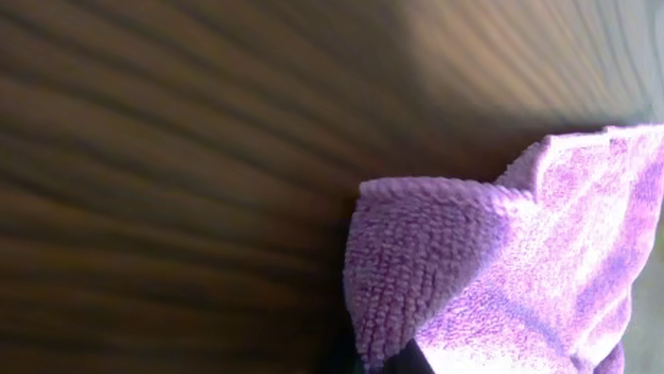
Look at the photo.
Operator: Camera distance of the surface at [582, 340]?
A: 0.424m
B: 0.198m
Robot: B: 0.198m
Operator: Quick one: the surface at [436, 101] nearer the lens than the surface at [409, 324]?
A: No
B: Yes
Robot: A: No
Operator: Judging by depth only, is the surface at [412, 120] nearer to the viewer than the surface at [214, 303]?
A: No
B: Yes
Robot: A: No
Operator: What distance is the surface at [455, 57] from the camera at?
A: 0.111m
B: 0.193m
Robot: A: 0.111m
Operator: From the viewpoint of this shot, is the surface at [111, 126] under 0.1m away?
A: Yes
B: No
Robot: A: Yes
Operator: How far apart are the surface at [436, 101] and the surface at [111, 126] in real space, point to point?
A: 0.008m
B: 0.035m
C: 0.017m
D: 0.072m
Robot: D: 0.072m
